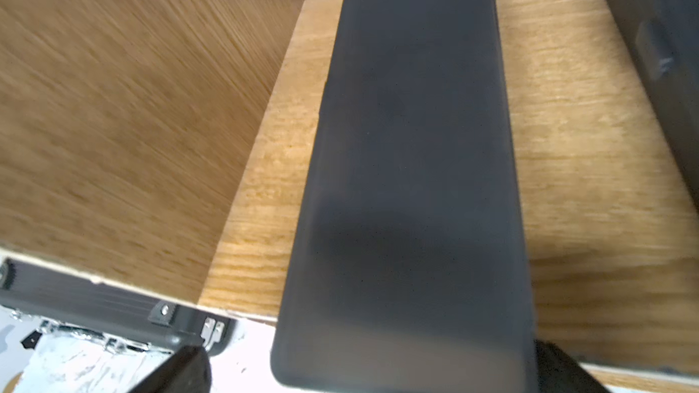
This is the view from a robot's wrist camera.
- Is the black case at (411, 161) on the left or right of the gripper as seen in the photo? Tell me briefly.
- Right, as far as I can tell.
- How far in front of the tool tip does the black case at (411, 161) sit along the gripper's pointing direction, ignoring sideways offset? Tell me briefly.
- That'd be 4.5 centimetres.
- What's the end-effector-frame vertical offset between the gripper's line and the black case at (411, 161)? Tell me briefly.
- You need 3.7 centimetres up.
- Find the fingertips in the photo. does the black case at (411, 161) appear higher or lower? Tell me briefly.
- In the photo, the black case at (411, 161) appears higher than the fingertips.
